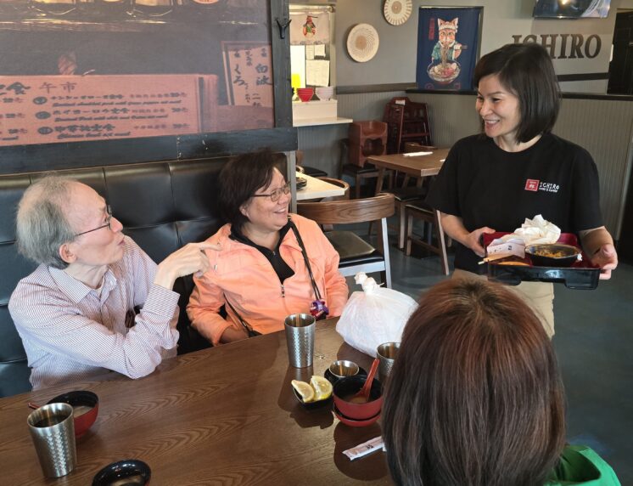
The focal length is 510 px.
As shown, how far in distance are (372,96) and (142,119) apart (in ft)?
17.2

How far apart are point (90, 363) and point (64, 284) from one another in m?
0.26

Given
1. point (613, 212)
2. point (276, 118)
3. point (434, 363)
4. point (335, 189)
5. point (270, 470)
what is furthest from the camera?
point (613, 212)

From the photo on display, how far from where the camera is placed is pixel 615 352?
2.95 metres

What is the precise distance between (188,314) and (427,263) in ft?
9.95

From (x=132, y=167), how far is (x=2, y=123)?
1.59 feet

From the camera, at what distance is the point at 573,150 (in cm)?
169

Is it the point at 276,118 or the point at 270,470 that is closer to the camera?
the point at 270,470

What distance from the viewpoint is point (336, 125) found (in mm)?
6715

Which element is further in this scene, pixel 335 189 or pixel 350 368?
pixel 335 189

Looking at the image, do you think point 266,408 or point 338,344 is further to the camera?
point 338,344

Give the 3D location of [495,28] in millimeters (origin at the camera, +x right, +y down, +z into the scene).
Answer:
(2561, -3058, 7254)

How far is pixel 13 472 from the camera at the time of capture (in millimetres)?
995

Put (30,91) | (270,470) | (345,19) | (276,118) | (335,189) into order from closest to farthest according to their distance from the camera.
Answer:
(270,470)
(30,91)
(276,118)
(335,189)
(345,19)

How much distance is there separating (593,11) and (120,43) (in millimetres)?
8187

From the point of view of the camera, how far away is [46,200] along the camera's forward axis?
1.43m

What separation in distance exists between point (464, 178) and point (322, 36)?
509cm

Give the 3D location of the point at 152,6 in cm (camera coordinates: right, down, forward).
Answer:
(-63, -91, 196)

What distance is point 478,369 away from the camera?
2.02 feet

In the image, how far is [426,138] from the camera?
6.51 m

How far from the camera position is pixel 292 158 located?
7.80 feet

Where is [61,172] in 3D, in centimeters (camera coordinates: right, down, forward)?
(-93, -26, 184)

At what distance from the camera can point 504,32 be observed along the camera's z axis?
7.35 metres
